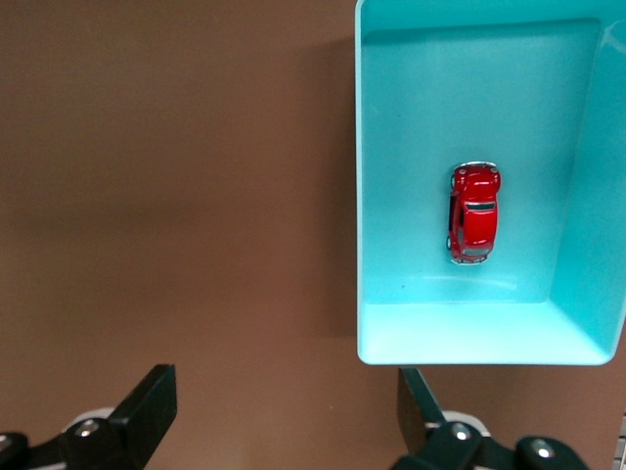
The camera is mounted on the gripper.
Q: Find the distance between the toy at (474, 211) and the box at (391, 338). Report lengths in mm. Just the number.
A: 157
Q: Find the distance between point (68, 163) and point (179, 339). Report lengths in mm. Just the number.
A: 251
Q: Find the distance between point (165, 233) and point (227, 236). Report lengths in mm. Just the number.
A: 74
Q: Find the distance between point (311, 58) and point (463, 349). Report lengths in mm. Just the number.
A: 328
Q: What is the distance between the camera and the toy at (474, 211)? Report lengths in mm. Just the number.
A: 385
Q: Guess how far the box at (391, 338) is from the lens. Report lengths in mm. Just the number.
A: 402
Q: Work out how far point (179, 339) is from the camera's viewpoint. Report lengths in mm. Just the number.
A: 497
